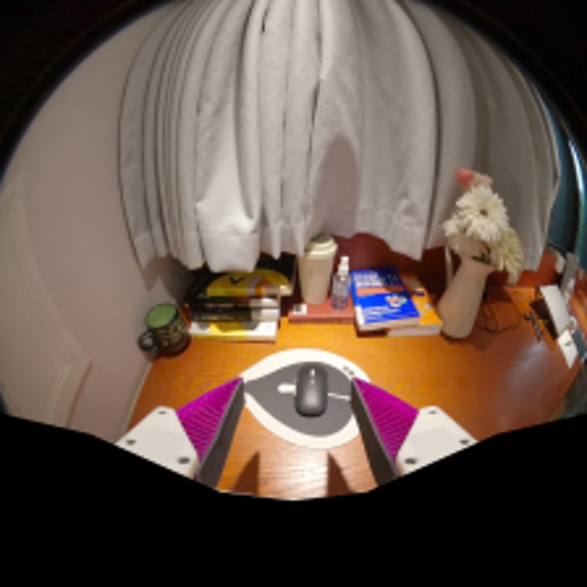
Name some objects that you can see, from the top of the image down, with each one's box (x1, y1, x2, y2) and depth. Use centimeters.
white flower: [443, 215, 464, 238]; 36.1 cm
white travel cup: [299, 233, 338, 304]; 50.2 cm
white flower: [448, 233, 485, 259]; 34.8 cm
white flower vase: [438, 257, 495, 338]; 44.2 cm
clear spray bottle: [330, 257, 351, 309]; 50.4 cm
blue book: [351, 267, 419, 330]; 53.4 cm
yellow book: [204, 270, 288, 296]; 54.3 cm
yellow book: [388, 273, 443, 335]; 48.2 cm
red book: [288, 296, 354, 322]; 56.1 cm
green mug: [139, 304, 191, 356]; 43.1 cm
black book: [191, 307, 280, 322]; 51.7 cm
yellow book: [189, 322, 278, 341]; 51.4 cm
gray mouse pad: [244, 362, 354, 438]; 41.1 cm
black computer mouse: [294, 364, 328, 417]; 38.4 cm

